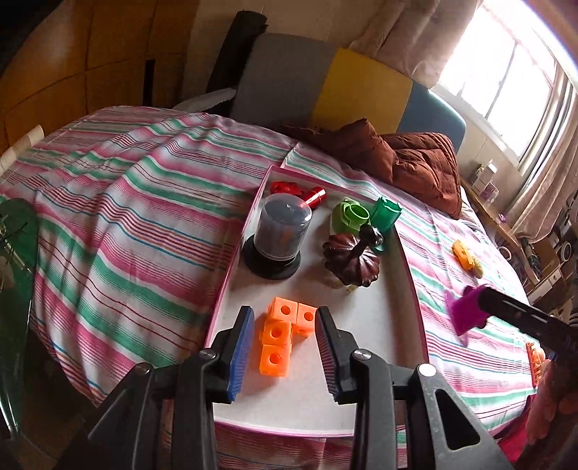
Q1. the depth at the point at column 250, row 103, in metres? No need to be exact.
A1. 0.85 m

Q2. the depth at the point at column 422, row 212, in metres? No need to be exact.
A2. 0.44 m

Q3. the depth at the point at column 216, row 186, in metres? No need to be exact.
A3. 0.29 m

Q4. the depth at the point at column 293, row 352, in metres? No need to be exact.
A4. 0.17 m

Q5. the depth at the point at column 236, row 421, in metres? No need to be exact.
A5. 0.12 m

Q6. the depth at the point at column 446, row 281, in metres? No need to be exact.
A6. 0.30 m

